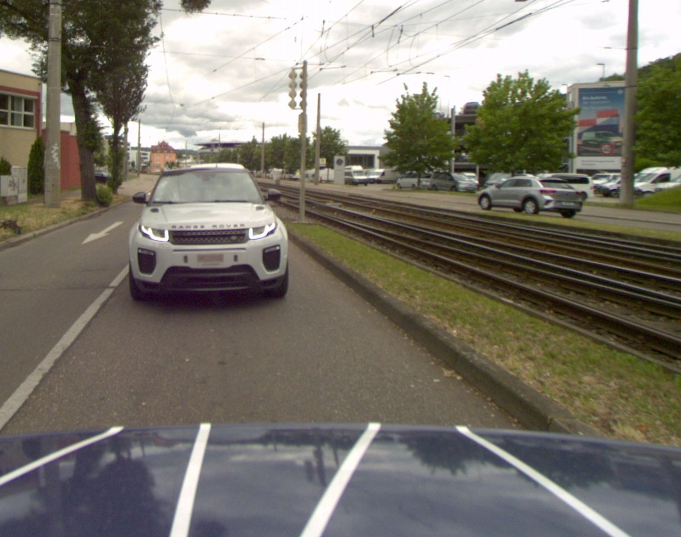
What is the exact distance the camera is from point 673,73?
26561 millimetres

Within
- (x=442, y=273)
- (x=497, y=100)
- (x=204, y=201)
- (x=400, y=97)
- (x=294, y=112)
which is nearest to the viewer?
(x=204, y=201)

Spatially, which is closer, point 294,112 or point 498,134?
point 294,112

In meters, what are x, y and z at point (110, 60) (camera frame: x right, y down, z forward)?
(-8.83, -7.95, 17.03)

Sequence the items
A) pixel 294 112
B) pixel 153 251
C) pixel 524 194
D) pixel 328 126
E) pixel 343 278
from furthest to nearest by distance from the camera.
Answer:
pixel 328 126 → pixel 524 194 → pixel 294 112 → pixel 343 278 → pixel 153 251

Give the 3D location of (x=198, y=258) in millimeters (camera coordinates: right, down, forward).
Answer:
(-1495, -80, 5158)

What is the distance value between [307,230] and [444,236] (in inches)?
130

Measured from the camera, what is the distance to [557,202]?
20795 millimetres

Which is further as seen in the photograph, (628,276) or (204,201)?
(628,276)

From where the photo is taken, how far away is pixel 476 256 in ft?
37.1

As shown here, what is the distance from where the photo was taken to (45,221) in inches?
515

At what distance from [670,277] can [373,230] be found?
701 centimetres

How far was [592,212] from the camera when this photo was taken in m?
20.2

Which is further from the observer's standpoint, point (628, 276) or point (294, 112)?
point (294, 112)

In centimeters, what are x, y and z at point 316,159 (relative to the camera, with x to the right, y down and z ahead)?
(-339, -1467, 6810)

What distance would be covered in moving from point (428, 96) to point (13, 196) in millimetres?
37295

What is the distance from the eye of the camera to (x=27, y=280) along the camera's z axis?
7.09m

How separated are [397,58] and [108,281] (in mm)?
17256

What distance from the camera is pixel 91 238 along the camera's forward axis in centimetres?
1178

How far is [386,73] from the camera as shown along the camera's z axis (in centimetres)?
2091

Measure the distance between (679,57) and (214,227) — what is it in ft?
92.6

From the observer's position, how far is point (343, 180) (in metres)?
65.0

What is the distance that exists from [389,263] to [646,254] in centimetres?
646
